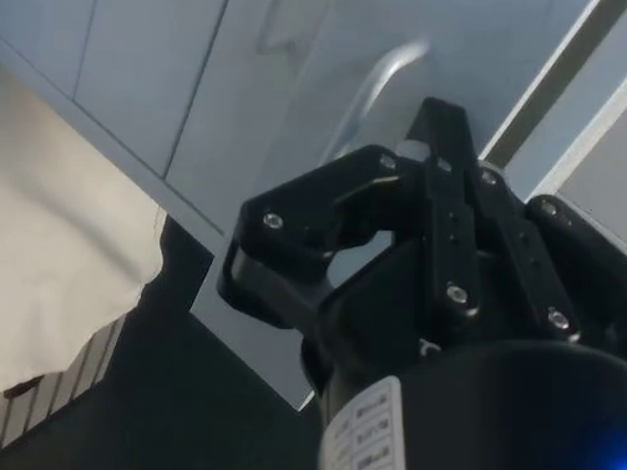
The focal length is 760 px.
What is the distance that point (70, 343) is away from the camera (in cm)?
92.8

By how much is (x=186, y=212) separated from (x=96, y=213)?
1.156ft

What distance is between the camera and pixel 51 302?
2.735 ft

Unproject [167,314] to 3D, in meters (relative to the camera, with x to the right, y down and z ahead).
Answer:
(-0.219, 0.120, 1.147)

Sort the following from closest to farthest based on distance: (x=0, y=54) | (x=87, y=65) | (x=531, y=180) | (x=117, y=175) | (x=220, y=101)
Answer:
(x=531, y=180) < (x=220, y=101) < (x=87, y=65) < (x=0, y=54) < (x=117, y=175)

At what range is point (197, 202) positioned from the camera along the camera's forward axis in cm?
43.3

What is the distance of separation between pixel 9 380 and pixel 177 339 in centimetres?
33.3

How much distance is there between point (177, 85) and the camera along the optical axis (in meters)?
0.404

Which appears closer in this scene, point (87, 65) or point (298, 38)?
point (298, 38)

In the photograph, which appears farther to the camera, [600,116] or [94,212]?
[94,212]

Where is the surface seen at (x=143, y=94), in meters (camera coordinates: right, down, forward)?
(-0.093, -0.077, 0.422)

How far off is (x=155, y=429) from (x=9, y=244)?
53.1 cm

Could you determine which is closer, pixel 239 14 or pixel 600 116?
pixel 600 116

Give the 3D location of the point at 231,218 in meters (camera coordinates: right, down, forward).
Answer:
(-0.046, -0.009, 0.423)

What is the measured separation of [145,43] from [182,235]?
0.628m

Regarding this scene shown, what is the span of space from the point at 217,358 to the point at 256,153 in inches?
33.58

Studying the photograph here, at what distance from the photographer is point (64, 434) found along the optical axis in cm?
110.4

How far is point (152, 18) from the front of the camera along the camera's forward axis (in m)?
0.394

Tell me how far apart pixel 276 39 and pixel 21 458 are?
898 millimetres

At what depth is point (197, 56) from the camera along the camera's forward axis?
1.271 ft

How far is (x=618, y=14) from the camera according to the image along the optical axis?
0.851 feet

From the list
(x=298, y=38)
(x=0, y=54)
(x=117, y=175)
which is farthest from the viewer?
(x=117, y=175)

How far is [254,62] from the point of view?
367 mm
